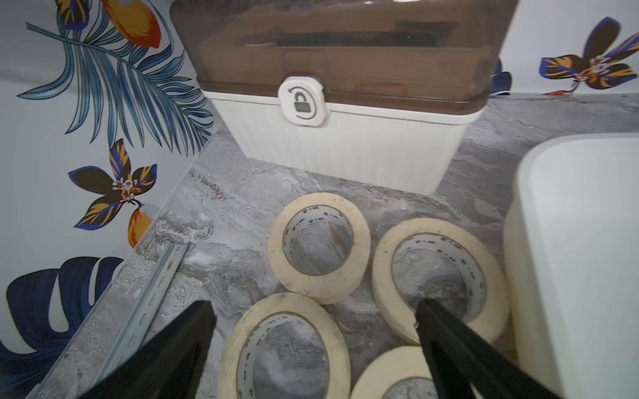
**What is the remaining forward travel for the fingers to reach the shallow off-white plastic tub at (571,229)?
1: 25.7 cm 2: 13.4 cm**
2

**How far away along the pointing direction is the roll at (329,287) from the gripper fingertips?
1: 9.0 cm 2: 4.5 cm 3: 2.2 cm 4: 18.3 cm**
1

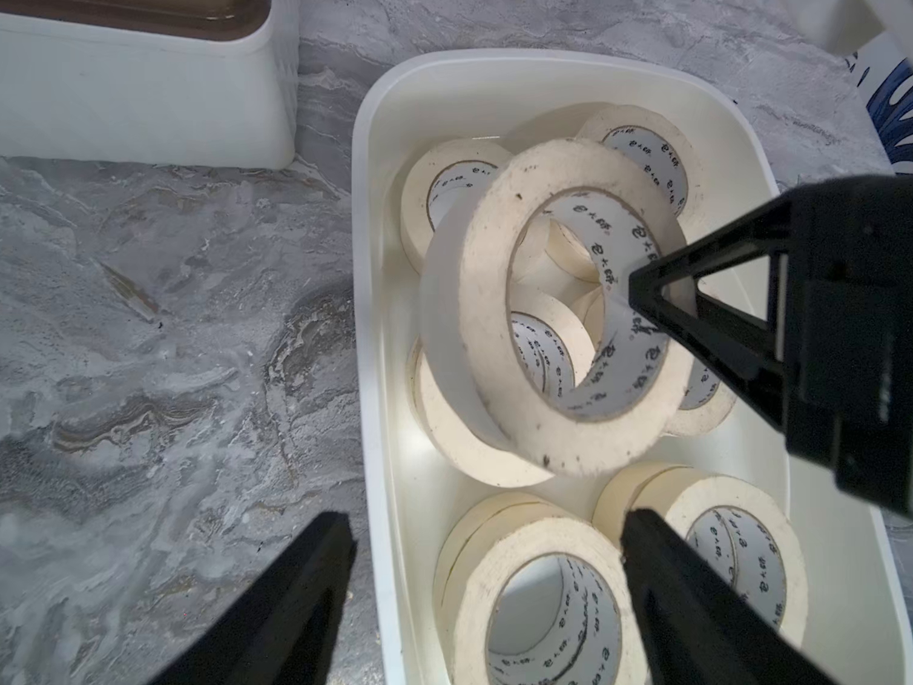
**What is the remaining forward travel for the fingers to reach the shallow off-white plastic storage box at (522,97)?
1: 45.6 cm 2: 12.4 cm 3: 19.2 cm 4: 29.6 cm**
4

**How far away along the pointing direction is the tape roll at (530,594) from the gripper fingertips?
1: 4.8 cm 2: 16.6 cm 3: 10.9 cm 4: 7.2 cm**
3

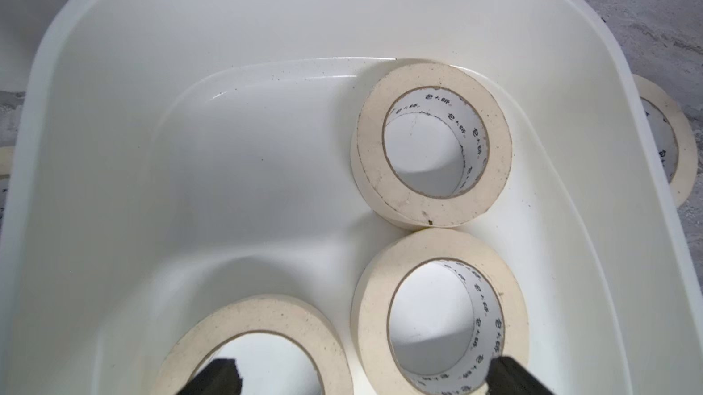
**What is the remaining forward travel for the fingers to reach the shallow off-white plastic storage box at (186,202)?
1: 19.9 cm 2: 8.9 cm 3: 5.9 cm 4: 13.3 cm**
4

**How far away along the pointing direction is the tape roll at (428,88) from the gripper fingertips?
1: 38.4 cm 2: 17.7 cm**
2

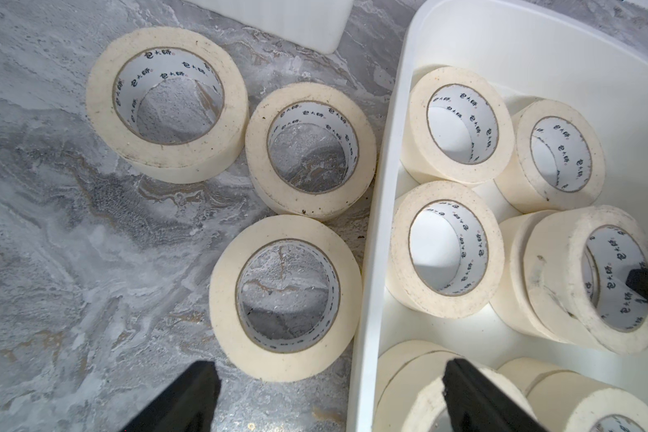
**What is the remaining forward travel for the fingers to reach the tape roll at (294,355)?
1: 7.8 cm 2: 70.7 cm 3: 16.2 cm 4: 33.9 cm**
1

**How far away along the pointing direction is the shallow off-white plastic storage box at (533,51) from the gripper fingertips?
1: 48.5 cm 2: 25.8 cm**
2

